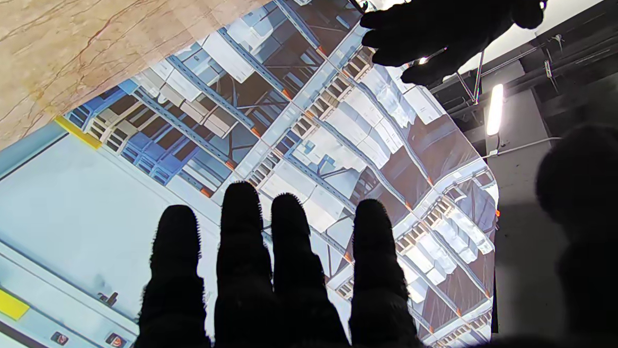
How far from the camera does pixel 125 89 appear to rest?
478 millimetres

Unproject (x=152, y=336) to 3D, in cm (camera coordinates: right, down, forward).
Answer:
(-4.7, 4.9, 8.4)

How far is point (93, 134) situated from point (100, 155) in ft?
0.116

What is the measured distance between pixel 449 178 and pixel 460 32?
83.1 centimetres

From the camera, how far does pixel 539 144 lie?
11.268ft

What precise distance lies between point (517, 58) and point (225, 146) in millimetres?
5254

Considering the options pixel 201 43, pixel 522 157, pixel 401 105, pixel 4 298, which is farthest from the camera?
pixel 522 157

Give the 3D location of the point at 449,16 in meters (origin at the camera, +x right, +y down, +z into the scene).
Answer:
(0.137, -0.154, 0.287)

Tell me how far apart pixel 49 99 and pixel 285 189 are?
0.389m

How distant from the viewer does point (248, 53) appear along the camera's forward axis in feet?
2.188

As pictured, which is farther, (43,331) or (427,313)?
(427,313)

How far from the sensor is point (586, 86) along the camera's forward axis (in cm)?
383.8

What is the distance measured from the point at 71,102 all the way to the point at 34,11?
20.6 cm

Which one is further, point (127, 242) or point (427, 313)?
point (427, 313)

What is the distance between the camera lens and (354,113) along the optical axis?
0.810 meters

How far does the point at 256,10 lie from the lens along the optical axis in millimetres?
731

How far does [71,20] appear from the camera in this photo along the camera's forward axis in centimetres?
26.7

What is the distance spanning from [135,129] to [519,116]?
180.66 inches

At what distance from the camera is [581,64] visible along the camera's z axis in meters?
3.963

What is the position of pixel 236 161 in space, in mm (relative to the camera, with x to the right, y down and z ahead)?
(-138, -24, 549)

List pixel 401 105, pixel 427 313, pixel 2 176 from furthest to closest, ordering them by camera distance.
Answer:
pixel 401 105 → pixel 427 313 → pixel 2 176

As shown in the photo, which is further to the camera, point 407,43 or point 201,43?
point 201,43

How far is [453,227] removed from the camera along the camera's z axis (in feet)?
3.047
